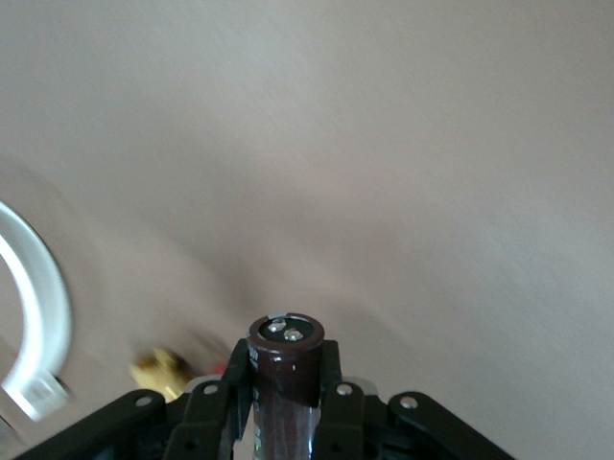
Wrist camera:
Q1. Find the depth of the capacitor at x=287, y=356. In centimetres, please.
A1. The depth is 13.2 centimetres.

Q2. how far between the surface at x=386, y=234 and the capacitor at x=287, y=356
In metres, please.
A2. ~0.108 metres

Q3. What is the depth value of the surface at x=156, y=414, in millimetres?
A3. 108 millimetres, roughly.

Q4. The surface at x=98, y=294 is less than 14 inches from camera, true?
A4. yes

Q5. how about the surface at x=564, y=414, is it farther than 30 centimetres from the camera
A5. no

